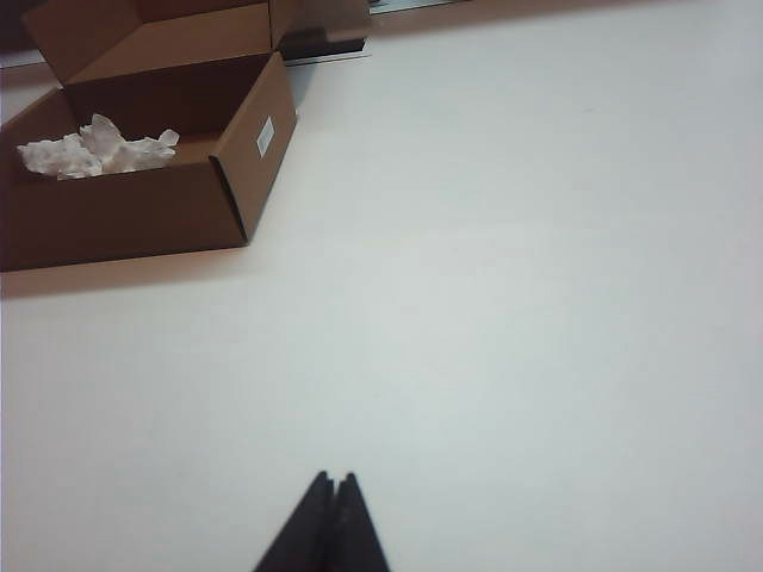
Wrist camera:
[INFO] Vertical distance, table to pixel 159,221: 2.6 centimeters
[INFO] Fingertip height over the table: 10.5 centimeters
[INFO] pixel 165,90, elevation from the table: 4.2 centimeters
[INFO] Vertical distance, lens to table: 19.3 centimeters
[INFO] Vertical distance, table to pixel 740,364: 0.0 centimeters
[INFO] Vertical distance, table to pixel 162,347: 0.0 centimeters
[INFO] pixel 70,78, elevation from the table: 6.0 centimeters
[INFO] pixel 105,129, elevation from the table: 5.4 centimeters
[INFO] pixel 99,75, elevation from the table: 6.0 centimeters
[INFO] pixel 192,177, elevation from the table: 5.3 centimeters
